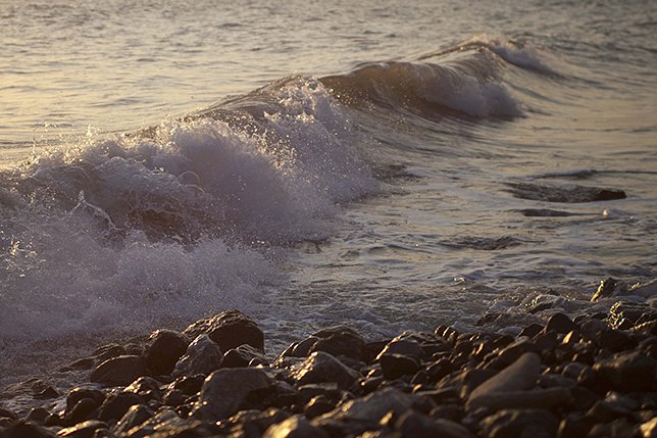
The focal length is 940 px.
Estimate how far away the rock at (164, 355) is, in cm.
529.3
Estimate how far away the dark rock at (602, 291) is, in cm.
664.1
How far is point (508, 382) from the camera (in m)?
3.748
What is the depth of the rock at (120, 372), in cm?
525.4
